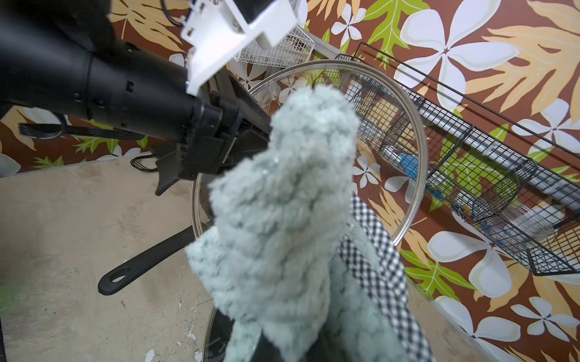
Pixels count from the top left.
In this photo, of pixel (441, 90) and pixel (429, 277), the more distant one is pixel (429, 277).
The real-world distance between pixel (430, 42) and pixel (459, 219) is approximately 41.4 cm.
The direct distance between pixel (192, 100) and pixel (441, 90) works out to 56.5 cm.
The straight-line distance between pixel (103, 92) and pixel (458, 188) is 66.4 cm.
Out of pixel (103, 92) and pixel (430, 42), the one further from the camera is pixel (430, 42).
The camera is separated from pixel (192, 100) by 15.1 cm.
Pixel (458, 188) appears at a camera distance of 50.8 cm.
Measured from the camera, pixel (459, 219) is 52.7 cm away.
